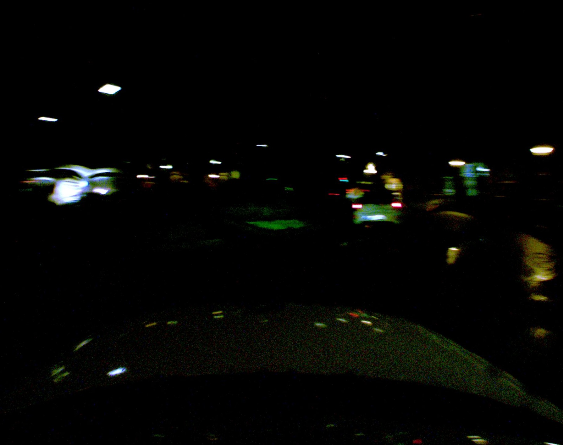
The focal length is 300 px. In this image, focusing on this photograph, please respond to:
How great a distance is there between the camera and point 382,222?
36.2 ft

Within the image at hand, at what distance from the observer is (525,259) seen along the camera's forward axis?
7.25 metres

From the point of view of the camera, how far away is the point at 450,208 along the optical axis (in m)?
22.5

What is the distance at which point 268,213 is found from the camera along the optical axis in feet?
41.9

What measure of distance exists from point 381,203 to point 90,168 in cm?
1967

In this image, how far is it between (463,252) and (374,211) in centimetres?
373

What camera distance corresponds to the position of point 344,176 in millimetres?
40604

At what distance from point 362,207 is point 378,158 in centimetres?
3118

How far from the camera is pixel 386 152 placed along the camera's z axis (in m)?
39.1

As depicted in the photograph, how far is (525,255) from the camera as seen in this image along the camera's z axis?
25.0 ft

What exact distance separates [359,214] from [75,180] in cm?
1887

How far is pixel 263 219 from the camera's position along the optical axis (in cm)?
1241

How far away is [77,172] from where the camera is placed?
1961 cm

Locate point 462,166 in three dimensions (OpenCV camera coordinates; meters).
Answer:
(16.55, -5.19, 29.31)

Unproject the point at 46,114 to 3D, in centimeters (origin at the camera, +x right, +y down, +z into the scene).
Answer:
(-722, -324, 846)

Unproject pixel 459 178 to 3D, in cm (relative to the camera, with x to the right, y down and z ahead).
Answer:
(1652, -418, 2984)

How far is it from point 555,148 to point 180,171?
5399 centimetres

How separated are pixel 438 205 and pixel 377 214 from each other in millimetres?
16369
